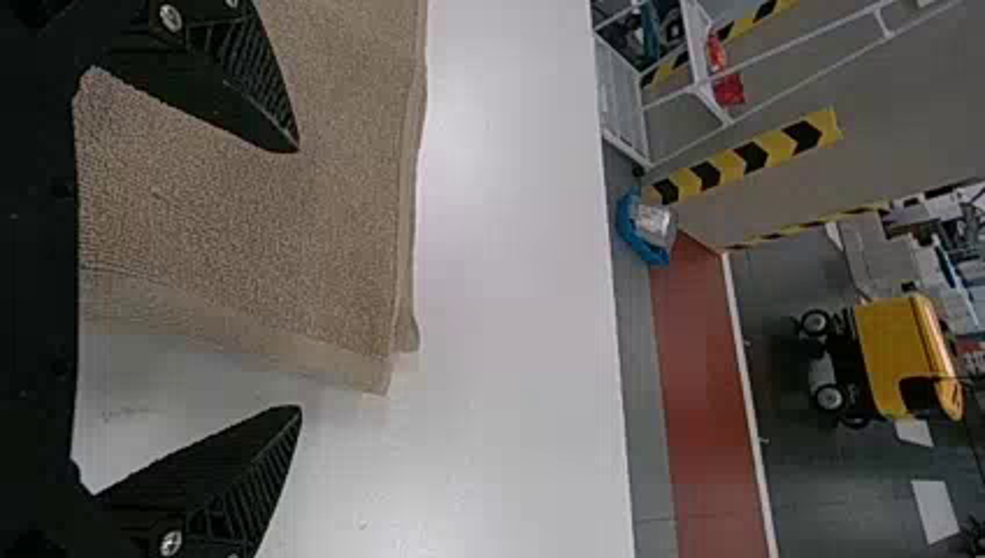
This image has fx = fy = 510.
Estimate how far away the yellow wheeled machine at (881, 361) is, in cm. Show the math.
Actual size: about 73.1 cm
Endpoints: (873, 303), (890, 418)
Size in the image = sqrt((890 - 873)^2 + (418 - 303)^2) = 116 px
Depth = focal length * actual size / size in the image = 510 * 73.1 / 116 = 321.4 cm
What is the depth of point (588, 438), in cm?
36.2
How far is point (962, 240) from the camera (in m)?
8.19
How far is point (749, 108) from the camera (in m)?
2.02
